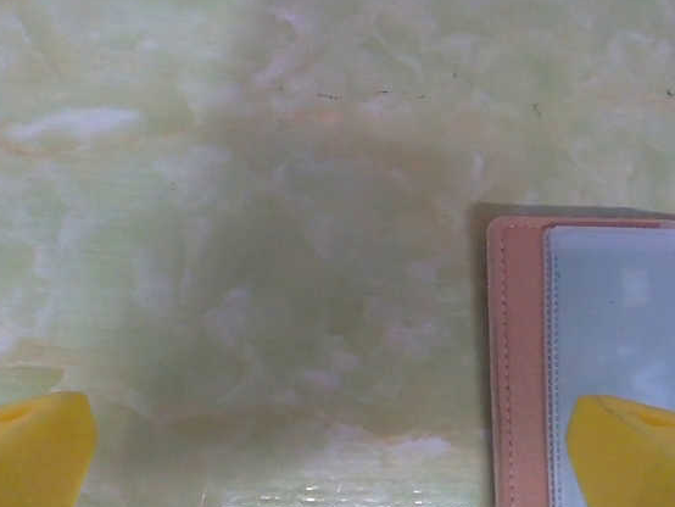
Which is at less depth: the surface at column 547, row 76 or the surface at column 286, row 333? the surface at column 286, row 333
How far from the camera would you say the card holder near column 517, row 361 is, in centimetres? 14.0 cm
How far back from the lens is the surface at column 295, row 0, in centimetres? 13.4 cm
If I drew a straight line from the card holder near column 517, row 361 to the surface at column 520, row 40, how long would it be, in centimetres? 10.0 cm
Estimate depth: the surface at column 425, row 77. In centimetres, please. 14.2 cm
